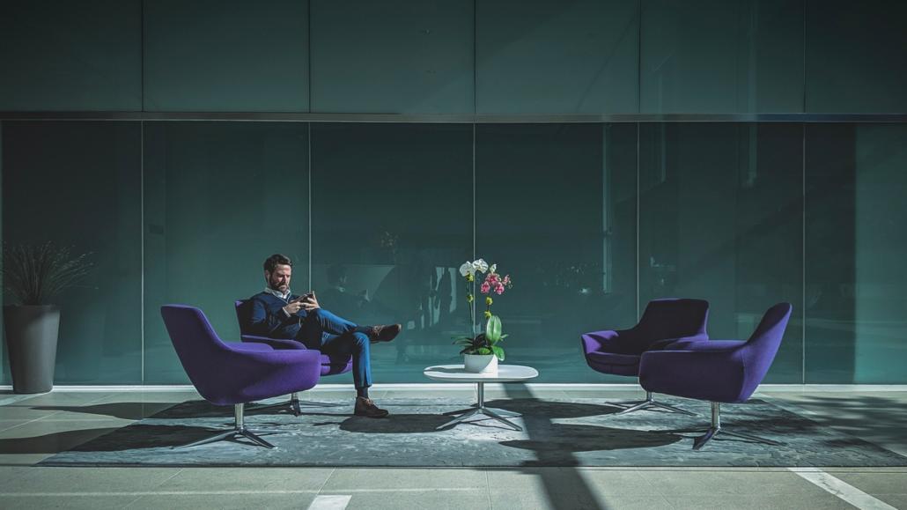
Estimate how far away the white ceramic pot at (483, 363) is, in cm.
471.1
